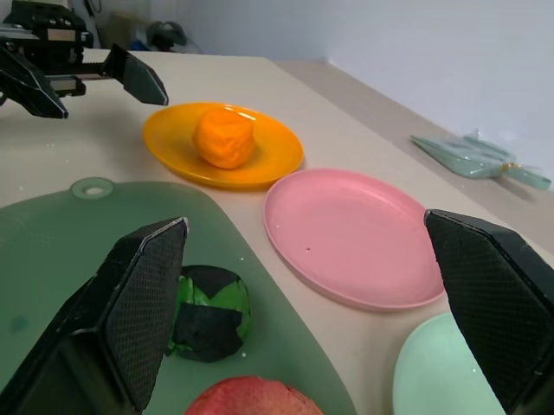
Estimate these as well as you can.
From the viewpoint of this photo, the fruit at [223, 134] is 37 cm away.
For the fruit at [223, 134], the width is 7 cm.
